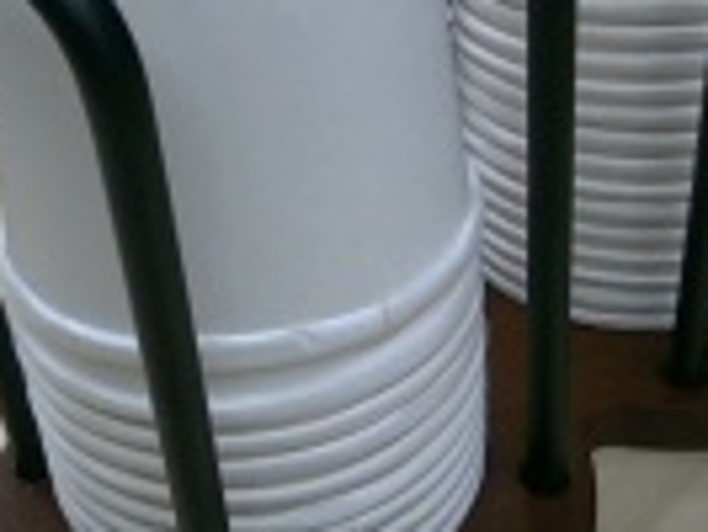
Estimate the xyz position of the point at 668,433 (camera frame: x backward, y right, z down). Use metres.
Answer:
(-0.216, 0.056, 0.030)

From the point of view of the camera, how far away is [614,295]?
8.84 inches

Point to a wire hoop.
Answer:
(50, 109)

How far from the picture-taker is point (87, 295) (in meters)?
0.152

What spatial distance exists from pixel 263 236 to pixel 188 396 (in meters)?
0.024

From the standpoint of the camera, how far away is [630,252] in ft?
0.717

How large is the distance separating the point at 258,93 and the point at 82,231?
31 millimetres

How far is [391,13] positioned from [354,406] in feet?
0.175

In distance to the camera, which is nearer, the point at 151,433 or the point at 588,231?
the point at 151,433

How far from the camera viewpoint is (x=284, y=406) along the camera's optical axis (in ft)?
0.504

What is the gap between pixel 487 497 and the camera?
0.642 feet

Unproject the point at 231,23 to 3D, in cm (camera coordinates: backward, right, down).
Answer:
(-12.9, -1.4, -2.7)

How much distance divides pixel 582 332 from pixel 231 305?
10.2 centimetres

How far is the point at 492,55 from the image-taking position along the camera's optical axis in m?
0.213

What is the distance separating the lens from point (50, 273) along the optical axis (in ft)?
0.512

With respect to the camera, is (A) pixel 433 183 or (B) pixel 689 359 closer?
(A) pixel 433 183

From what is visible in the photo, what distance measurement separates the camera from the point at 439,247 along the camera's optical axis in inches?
6.33

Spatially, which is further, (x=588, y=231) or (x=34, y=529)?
(x=588, y=231)
